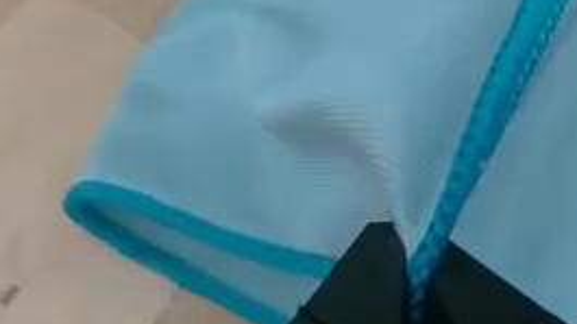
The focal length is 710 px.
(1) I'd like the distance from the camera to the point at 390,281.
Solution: Around 0.083 m.
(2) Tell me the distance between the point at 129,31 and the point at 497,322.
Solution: Around 0.178 m.
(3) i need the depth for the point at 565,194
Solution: Around 0.219 m.
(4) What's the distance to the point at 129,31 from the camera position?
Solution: Around 0.224 m.
